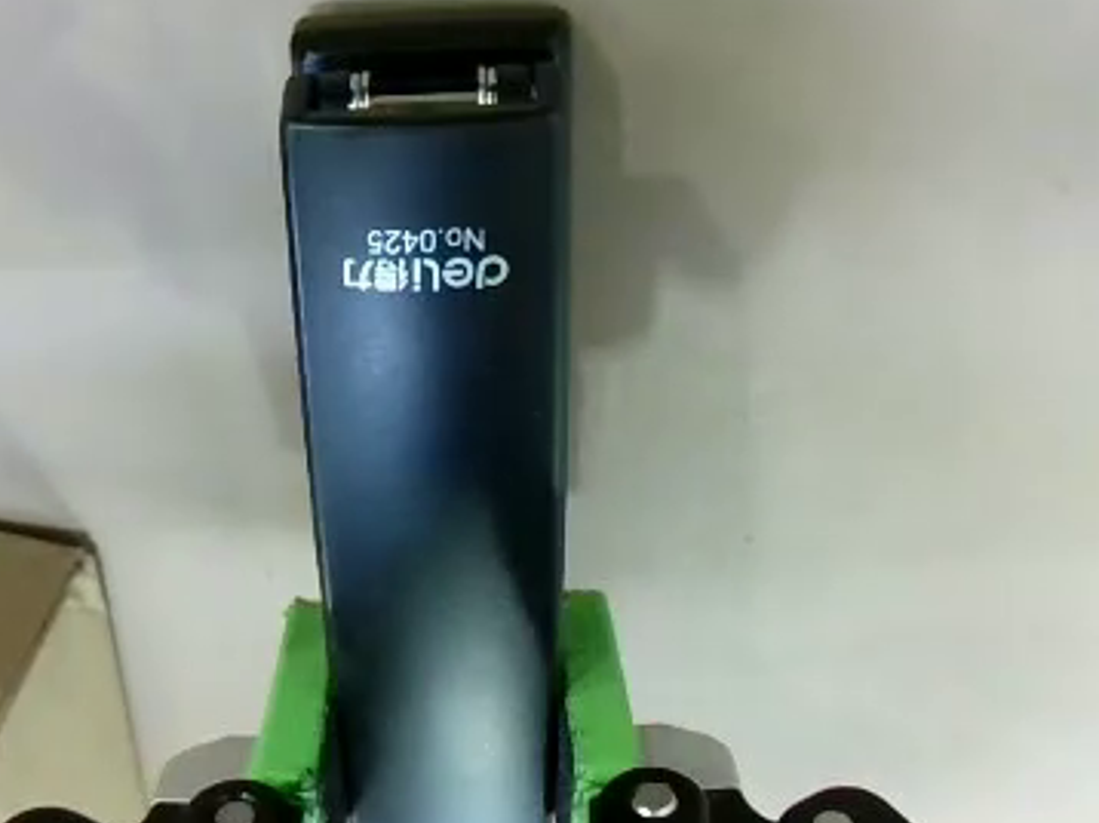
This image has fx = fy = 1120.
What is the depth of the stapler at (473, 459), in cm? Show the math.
Physical span ≈ 2.7 cm
Edges: (307, 461), (565, 459)
Span in pixels = √((565 - 307)² + (461 - 459)²) = 258 px
Depth = focal length · physical span / span in pixels = 1120 · 2.7 / 258 = 11.7 cm
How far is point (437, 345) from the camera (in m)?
0.111
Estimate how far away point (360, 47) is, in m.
0.109
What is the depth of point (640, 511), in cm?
16.8
